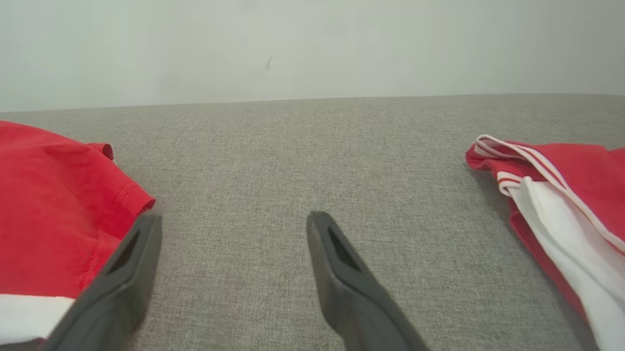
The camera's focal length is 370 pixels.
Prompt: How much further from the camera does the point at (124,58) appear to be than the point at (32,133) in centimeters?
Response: 33.0 cm.

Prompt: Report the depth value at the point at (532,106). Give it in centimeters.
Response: 38.1 cm.

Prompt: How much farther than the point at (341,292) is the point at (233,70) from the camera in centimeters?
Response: 46.8 cm.

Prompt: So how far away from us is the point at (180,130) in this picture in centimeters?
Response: 33.3 cm.

